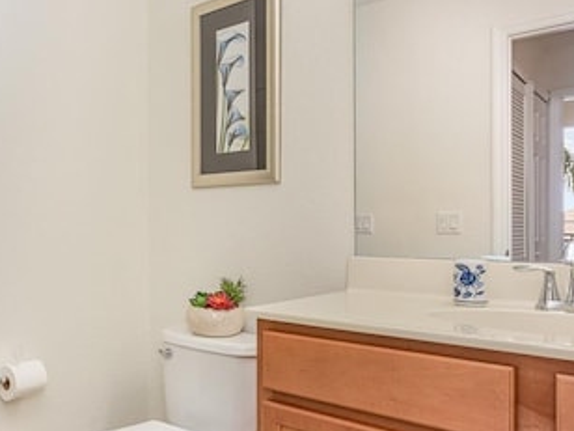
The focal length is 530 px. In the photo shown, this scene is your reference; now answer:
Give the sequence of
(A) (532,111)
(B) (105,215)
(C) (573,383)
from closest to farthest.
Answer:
1. (C) (573,383)
2. (A) (532,111)
3. (B) (105,215)

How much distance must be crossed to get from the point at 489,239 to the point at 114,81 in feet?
4.51

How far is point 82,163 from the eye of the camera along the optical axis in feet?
6.04

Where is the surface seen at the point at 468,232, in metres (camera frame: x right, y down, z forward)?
(0.46, 0.05, 1.58)

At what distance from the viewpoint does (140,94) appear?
2087 mm

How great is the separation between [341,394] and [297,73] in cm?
106

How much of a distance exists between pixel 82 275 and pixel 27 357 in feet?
1.15

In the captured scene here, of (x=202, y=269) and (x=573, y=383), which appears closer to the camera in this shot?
(x=573, y=383)

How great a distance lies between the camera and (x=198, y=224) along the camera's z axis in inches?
77.7

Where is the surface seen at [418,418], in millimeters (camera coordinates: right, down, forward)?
(229, 377, 1057)

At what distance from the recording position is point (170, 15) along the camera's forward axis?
207 cm

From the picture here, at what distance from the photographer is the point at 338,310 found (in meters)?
1.28

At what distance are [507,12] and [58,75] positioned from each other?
1.36 meters

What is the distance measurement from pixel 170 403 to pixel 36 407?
46 cm

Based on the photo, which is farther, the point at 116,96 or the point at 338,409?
the point at 116,96

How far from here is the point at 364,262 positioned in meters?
1.66

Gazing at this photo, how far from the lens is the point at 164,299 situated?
2.06 meters

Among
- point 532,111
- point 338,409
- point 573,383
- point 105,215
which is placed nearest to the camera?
point 573,383

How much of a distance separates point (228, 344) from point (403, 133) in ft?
2.62

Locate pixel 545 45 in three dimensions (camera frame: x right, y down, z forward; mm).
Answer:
(615, -420, 1528)

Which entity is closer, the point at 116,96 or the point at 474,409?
the point at 474,409

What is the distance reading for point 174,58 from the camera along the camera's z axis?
2.05m

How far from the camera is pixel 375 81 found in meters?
1.68
